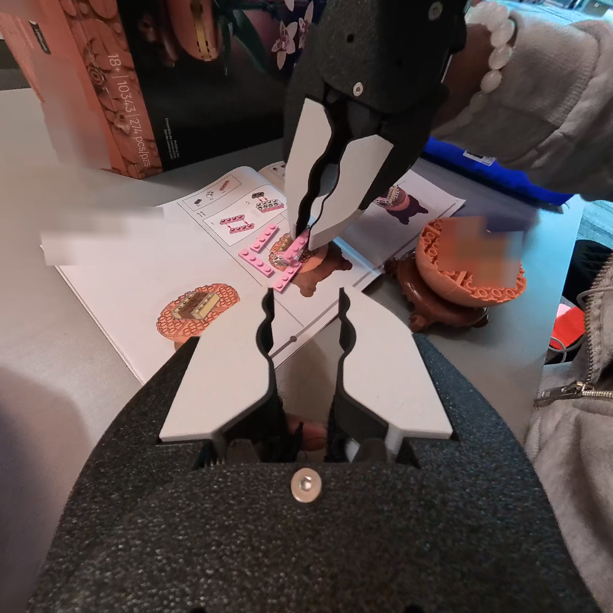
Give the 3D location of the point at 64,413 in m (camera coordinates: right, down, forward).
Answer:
(-0.124, 0.055, 0.132)

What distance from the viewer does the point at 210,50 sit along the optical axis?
21.0cm

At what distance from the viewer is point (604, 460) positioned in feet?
0.392

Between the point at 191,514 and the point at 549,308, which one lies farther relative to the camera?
the point at 549,308

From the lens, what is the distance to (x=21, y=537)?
0.350 ft

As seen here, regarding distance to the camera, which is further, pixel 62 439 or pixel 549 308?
pixel 549 308

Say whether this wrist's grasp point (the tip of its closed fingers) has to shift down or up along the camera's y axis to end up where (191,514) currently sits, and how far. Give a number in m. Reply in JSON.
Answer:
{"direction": "down", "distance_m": 0.046}

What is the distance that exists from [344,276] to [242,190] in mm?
131

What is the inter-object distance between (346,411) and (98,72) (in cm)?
26.1

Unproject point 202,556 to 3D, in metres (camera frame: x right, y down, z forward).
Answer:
(-0.017, 0.040, 0.041)

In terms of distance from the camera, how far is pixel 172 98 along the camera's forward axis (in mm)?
213

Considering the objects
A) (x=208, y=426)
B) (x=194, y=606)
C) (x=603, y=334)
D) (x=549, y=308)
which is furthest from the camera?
(x=549, y=308)

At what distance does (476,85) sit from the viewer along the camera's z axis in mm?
175

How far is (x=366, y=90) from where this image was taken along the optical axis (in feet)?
0.466

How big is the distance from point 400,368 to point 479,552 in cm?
4.3

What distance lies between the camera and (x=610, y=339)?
16.4 centimetres

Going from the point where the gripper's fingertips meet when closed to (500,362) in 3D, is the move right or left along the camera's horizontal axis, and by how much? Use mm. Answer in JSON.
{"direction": "right", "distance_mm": 155}

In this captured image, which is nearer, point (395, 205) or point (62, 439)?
point (62, 439)

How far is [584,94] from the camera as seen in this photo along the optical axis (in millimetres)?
171

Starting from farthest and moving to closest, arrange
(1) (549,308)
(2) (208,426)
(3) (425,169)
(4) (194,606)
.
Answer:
(3) (425,169), (1) (549,308), (2) (208,426), (4) (194,606)

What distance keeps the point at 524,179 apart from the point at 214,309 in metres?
0.425

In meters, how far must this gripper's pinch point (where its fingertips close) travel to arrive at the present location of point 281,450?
0.089

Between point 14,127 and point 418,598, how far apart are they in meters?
0.410

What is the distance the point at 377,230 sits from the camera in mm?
268

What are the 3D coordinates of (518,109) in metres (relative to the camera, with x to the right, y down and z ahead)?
(0.150, -0.140, 0.183)

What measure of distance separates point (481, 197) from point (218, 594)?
17.64 inches

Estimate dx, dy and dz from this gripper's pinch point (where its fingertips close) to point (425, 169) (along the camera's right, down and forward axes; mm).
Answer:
(168, -185, 220)
